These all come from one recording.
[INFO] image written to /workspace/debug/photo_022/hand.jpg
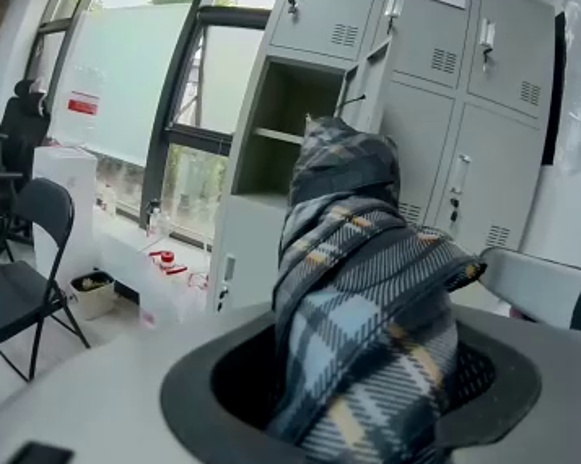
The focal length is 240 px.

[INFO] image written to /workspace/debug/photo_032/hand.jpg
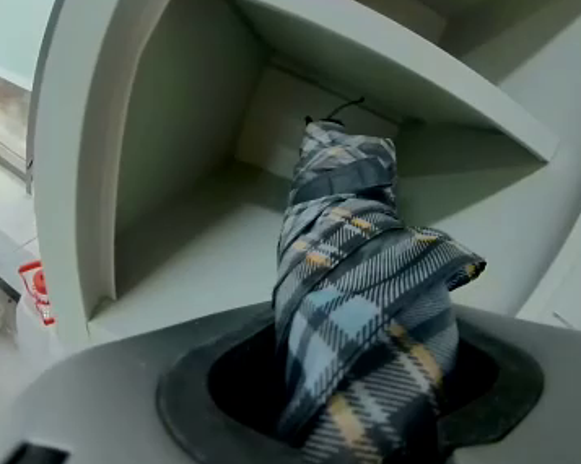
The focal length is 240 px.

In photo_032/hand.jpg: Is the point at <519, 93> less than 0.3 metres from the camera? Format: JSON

{"value": true}

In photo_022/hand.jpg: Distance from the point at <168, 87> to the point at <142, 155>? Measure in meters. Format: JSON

{"value_m": 0.58}

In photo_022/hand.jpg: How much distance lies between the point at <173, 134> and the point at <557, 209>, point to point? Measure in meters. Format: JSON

{"value_m": 2.07}

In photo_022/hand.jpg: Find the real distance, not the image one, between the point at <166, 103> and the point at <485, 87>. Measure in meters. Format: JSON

{"value_m": 1.84}

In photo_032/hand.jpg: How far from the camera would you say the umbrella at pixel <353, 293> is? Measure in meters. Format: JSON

{"value_m": 0.07}

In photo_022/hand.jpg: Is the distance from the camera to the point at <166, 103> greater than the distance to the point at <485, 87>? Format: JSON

{"value": true}

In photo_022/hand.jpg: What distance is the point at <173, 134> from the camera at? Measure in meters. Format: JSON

{"value_m": 1.60}

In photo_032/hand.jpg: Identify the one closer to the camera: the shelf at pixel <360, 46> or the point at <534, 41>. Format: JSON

{"value": "shelf at pixel <360, 46>"}

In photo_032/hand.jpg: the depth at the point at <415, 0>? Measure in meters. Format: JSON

{"value_m": 0.30}

